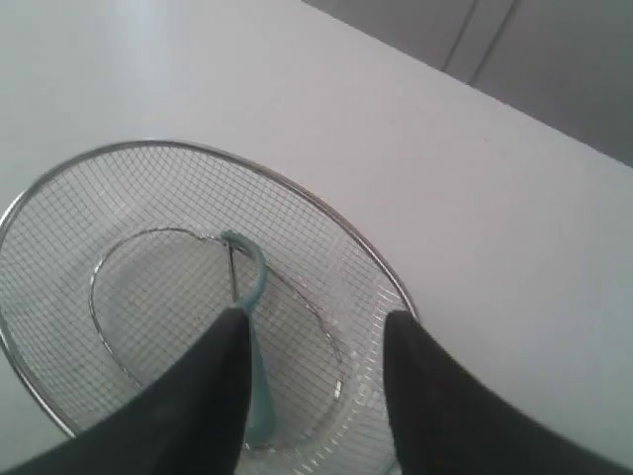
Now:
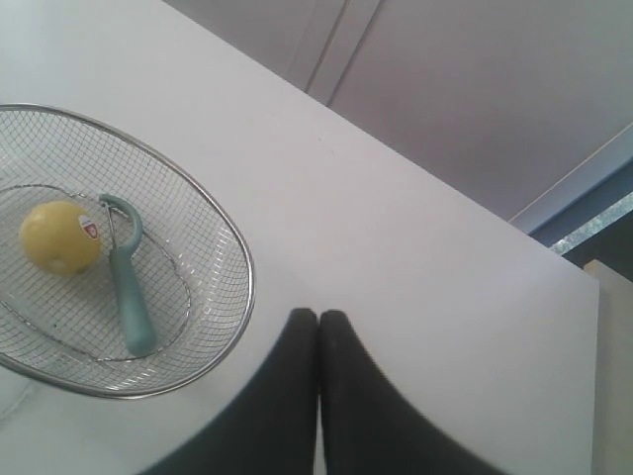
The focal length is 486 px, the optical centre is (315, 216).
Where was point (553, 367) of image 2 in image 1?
out of view
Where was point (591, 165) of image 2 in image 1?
out of view
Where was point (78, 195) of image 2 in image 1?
[208, 237]
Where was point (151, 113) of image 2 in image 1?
[282, 127]
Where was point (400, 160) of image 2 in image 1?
[594, 158]
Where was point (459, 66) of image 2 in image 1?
out of view
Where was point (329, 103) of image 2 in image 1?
[474, 80]
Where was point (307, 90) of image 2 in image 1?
[446, 69]
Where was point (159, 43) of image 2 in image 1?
[286, 41]
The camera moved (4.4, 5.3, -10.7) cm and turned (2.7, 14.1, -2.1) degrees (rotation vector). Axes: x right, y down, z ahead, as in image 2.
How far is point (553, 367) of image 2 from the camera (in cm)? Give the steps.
Match in image 1: out of view, so can't triangulate
Estimated depth ≈ 58.5 cm
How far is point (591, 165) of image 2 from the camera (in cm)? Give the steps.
Match in image 1: out of view, so can't triangulate
Estimated depth ≈ 106.8 cm
